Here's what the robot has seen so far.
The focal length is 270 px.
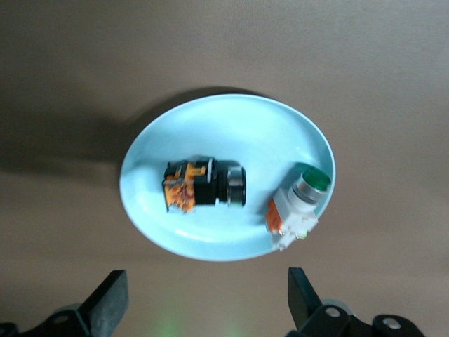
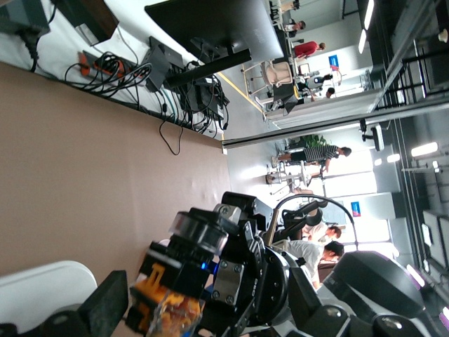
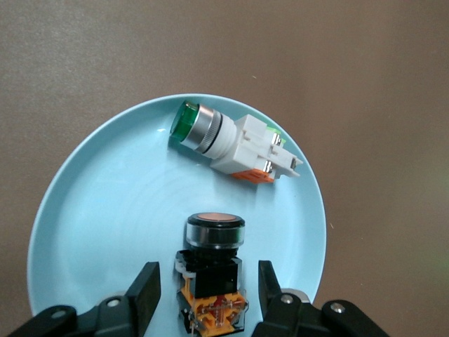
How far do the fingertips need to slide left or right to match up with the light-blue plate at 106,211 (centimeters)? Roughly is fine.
Close to 6 cm to the left.
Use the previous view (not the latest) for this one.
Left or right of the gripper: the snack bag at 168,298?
Easy: left.
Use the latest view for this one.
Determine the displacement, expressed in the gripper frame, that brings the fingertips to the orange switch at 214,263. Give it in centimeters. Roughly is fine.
0 cm to the right, 1 cm up and 1 cm back.
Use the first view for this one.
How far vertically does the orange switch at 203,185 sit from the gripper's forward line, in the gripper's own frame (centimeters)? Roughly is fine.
Nudge it 5 cm up.
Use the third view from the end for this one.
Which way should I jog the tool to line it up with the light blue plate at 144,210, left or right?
Hmm, left.
